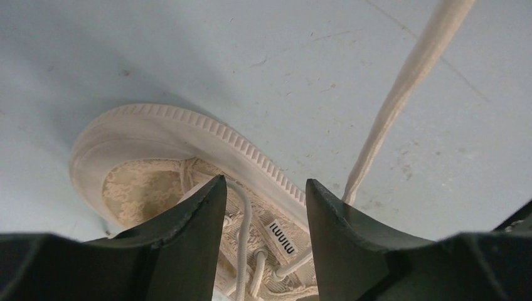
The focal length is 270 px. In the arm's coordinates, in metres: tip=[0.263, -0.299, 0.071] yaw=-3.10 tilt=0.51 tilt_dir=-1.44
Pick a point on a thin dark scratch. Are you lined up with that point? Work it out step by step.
Thin dark scratch: pixel (468, 83)
Spot straight below the gripper: (268, 143)
Gap right in the picture ≈ 0.139 m
Gap up in the picture ≈ 0.047 m
Picture right, in the arm's axes = (cos(yaw), sin(yaw)) = (cos(-3.10), sin(-3.10)) = (-0.999, -0.042)
Picture up, in the arm's axes = (-sin(yaw), cos(yaw)) = (0.042, -0.999)
Move = gap right × picture right + gap up × picture up = 0.139 × (-0.999, -0.042) + 0.047 × (0.042, -0.999) = (-0.137, -0.053) m
Goal = tip + move = (0.263, -0.299) + (-0.137, -0.053) = (0.126, -0.352) m
Distance to move = √((-0.137)² + (-0.053)²) = 0.147 m
Lined up (within 0.02 m)? 0.147 ≥ 0.02, so no
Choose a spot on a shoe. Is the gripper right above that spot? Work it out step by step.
Shoe: pixel (152, 150)
Spot straight below the gripper: (268, 143)
Gap right in the picture ≈ -0.068 m
Gap up in the picture ≈ 0.013 m (measured in the arm's xy plane; from this camera angle, the point appears below the landing spot)
Picture right, in the arm's axes = (cos(yaw), sin(yaw)) = (cos(-3.10), sin(-3.10)) = (-0.999, -0.042)
Picture up, in the arm's axes = (-sin(yaw), cos(yaw)) = (0.042, -0.999)
Move = gap right × picture right + gap up × picture up = -0.068 × (-0.999, -0.042) + 0.013 × (0.042, -0.999) = (0.068, -0.010) m
Goal = tip + move = (0.263, -0.299) + (0.068, -0.010) = (0.331, -0.309) m
Distance to move = √(0.068² + (-0.010)²) = 0.069 m
Lined up (within 0.02 m)? 0.069 ≥ 0.02, so no
